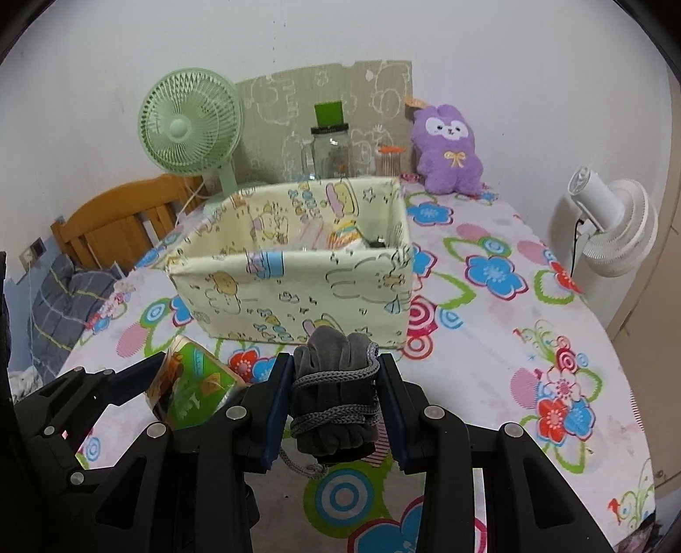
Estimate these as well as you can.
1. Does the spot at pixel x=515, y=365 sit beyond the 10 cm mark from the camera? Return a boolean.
True
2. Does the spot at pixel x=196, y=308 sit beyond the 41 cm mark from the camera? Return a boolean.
False
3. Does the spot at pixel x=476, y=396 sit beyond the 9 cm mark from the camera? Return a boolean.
True
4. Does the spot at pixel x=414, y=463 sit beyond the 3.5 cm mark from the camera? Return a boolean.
True
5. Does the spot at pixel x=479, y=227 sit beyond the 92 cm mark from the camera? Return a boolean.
False
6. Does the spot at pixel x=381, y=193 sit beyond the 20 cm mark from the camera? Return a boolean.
True
